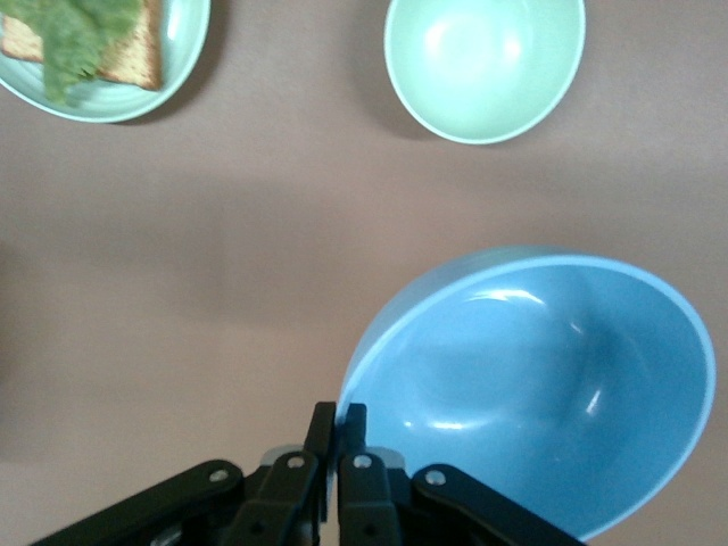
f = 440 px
[request] The blue bowl at (545,386) vs the surface at (691,391): is the first one farther from the camera?
[reply] yep
[request] Is the gap between the camera and the surface at (686,171) smaller than 30 inches?
[reply] yep
[request] is the surface at (642,336) closer than 3 inches to the camera
[reply] nope
[request] Which of the surface at (115,217) or the surface at (601,462) is the shorter distance from the camera? Answer in a sentence.
[reply] Of the surface at (115,217) and the surface at (601,462), the lower depth value goes to the surface at (601,462).
[request] Could you tell me how far apart the surface at (437,530) and the blue bowl at (545,386) really are in inches? Answer in a sentence.
[reply] The surface at (437,530) and the blue bowl at (545,386) sit about 4.4 inches from each other.
[request] Could you check which is nearer to the camera, the surface at (437,530) or the surface at (288,240)? Answer in a sentence.
[reply] For the surface at (437,530) versus the surface at (288,240), closer to the camera is the surface at (437,530).
[request] I'm wondering how far the surface at (691,391) is from the surface at (115,217). I need it in inches. Answer in a sentence.
[reply] The real-world distance between the surface at (115,217) and the surface at (691,391) is approximately 17.0 inches.
[request] Say how far the surface at (288,240) is from the surface at (642,336). I need it in inches. Answer in a sentence.
[reply] Between the surface at (288,240) and the surface at (642,336), the distance is 11.9 inches.
